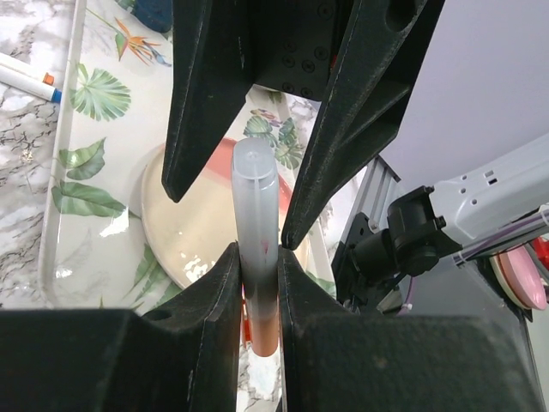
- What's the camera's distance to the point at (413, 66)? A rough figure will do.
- It's roughly 13 cm from the lens.
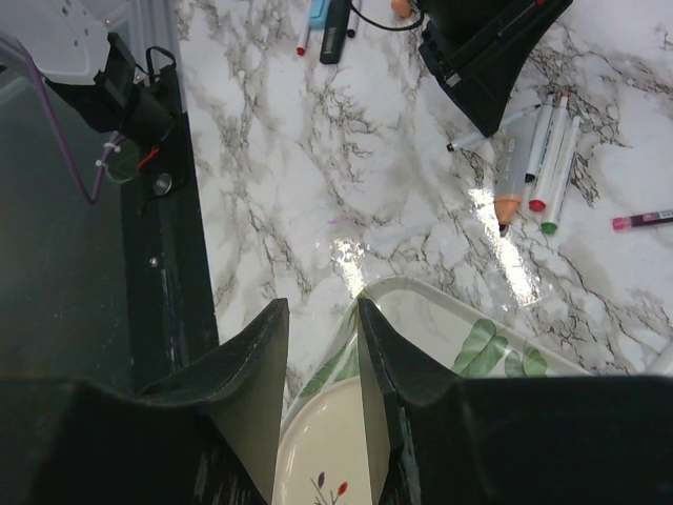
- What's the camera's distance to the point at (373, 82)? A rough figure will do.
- It's roughly 45 cm from the lens.
